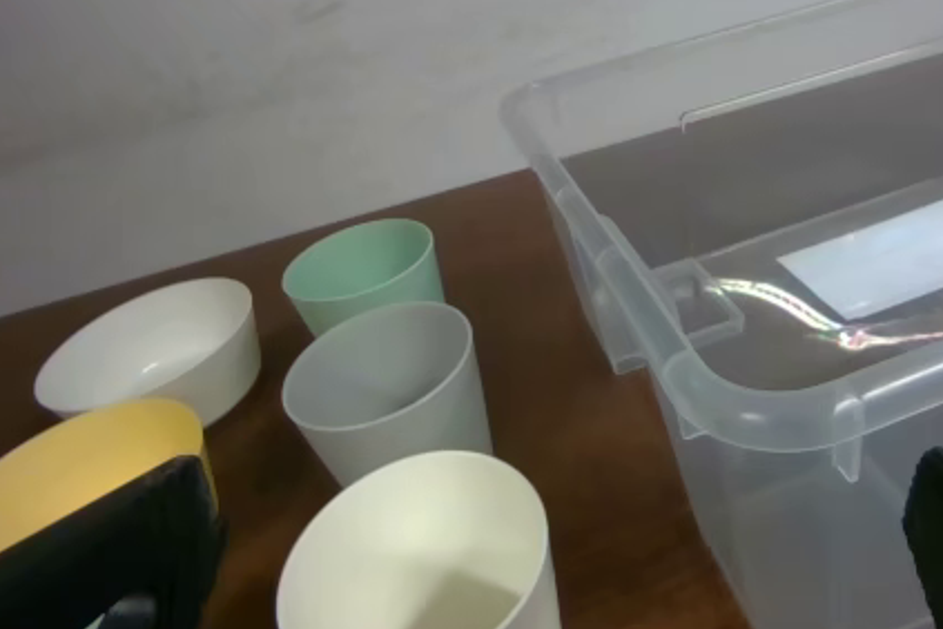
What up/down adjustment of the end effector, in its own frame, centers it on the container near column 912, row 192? 10.7 cm down
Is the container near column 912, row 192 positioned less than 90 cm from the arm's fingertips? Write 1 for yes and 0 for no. 1
